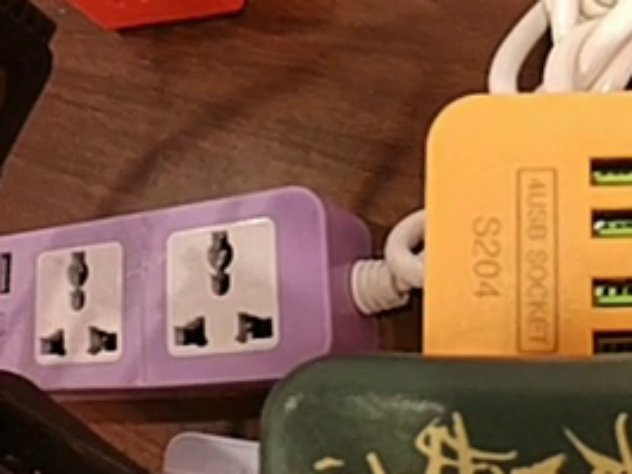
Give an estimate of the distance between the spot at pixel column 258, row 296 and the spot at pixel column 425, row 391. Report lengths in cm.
12.6 centimeters.

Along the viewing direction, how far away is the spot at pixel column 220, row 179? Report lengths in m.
0.256 meters.

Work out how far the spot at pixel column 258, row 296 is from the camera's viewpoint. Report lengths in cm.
20.6 centimeters.

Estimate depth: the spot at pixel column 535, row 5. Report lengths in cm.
20.6 centimeters.

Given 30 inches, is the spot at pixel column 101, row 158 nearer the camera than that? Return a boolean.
True

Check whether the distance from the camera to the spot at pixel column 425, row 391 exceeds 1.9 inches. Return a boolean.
True

